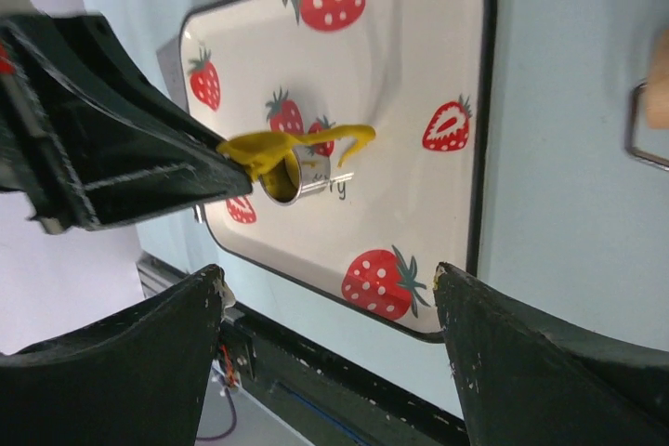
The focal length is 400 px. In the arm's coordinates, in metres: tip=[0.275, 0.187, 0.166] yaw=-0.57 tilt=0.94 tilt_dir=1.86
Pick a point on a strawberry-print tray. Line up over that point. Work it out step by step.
Strawberry-print tray: at (301, 65)
Going straight down, the gripper lands at: (501, 198)
Offset right in the picture ≈ -0.177 m
Offset up in the picture ≈ 0.082 m
Picture right, in the arm's axes = (cos(yaw), sin(yaw)) = (cos(-0.57), sin(-0.57)) = (0.842, -0.540)
Picture up, in the arm's axes = (-sin(yaw), cos(yaw)) = (0.540, 0.842)
Move = offset right * picture right + offset up * picture up = -0.177 * (0.842, -0.540) + 0.082 * (0.540, 0.842) = (-0.105, 0.165) m
New position = tip + move = (0.275, 0.187) + (-0.105, 0.165) = (0.170, 0.352) m
Distance to move = sqrt((-0.105)^2 + 0.165^2) = 0.196 m
Lined up already (within 0.02 m)? 0.196 >= 0.02, so no
